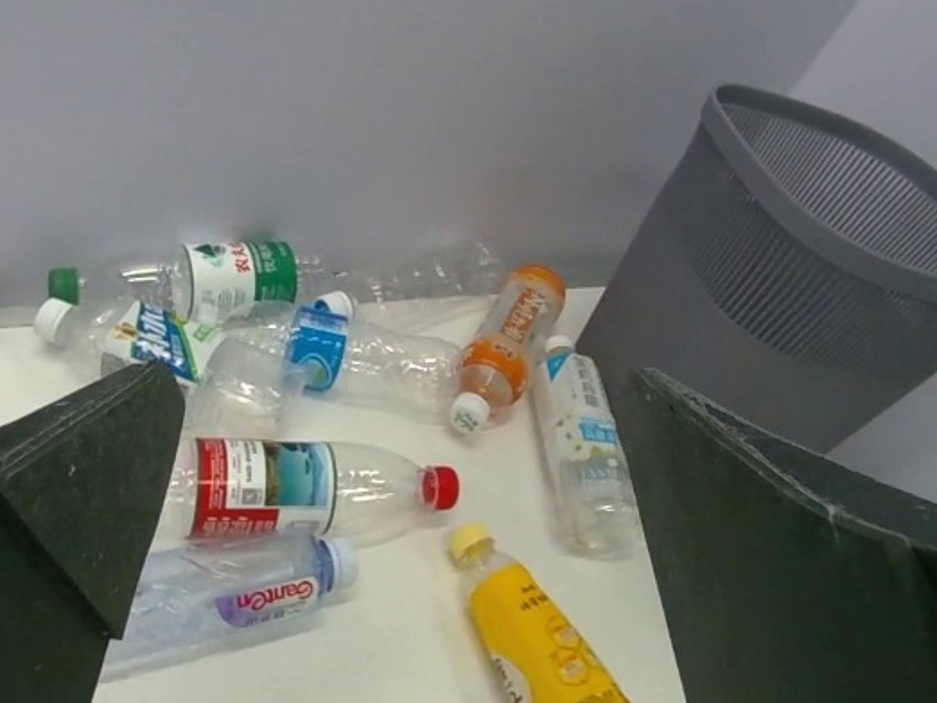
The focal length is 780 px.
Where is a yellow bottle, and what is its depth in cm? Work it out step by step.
Pixel: (555, 676)
Edge pixels: (492, 662), (559, 610)
Span in the image = √((559 − 492)² + (662 − 610)²) = 85 px
Actual span ≈ 5.4 cm
Depth = focal length × actual span ÷ span in the image = 780 × 5.4 ÷ 85 = 49.6 cm
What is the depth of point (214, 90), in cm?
56.8
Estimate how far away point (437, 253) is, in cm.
77.6
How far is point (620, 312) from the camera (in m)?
0.69
